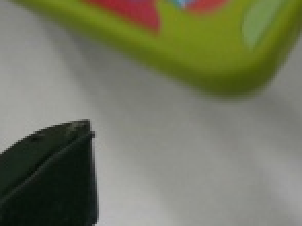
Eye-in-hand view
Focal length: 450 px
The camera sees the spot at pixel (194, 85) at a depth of 4.5 in.
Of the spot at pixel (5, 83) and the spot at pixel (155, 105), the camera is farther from the spot at pixel (5, 83).
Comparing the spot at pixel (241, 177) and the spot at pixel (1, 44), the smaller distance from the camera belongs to the spot at pixel (241, 177).
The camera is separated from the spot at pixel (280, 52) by 4.4 in.
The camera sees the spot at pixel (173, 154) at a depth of 7.9 in.
